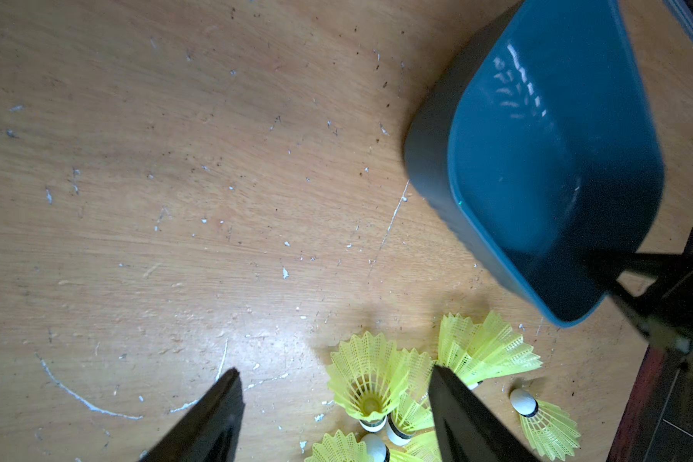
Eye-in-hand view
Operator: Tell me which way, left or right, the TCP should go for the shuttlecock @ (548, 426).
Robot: right
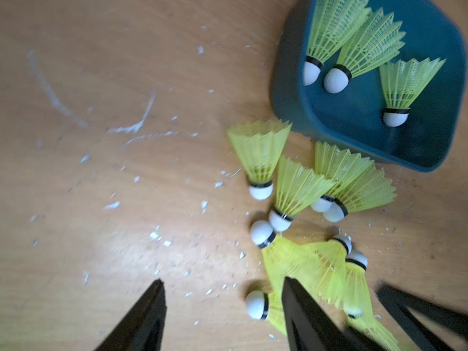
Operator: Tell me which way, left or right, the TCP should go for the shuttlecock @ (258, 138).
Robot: right
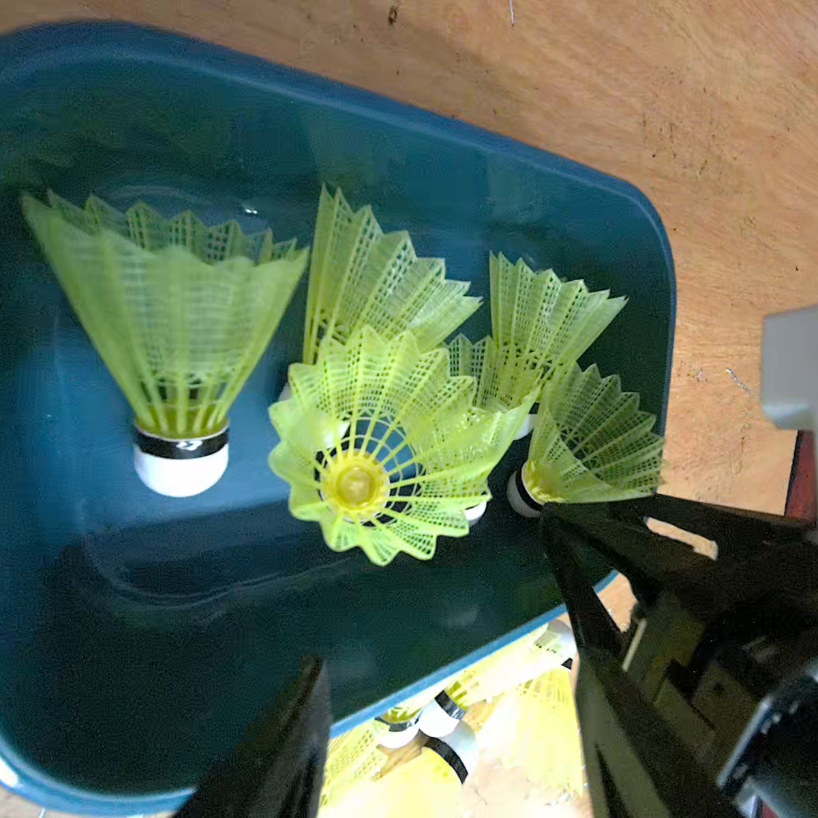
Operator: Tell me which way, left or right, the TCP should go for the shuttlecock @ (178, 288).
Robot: left
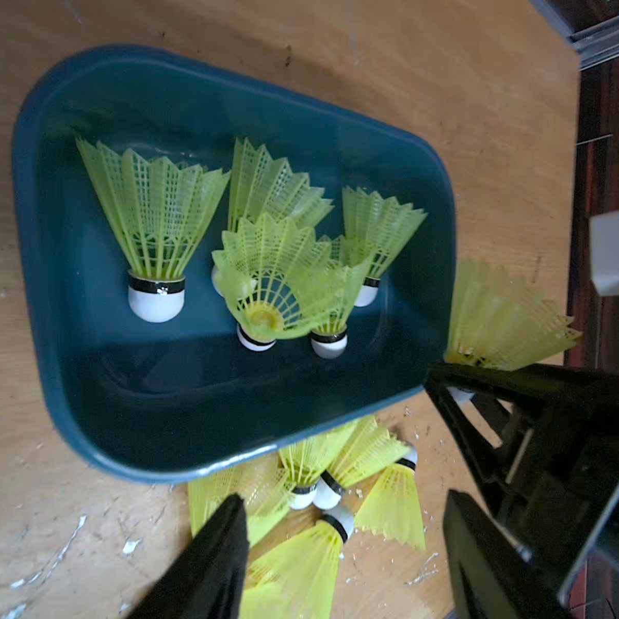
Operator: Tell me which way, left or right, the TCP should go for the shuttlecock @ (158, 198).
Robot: left
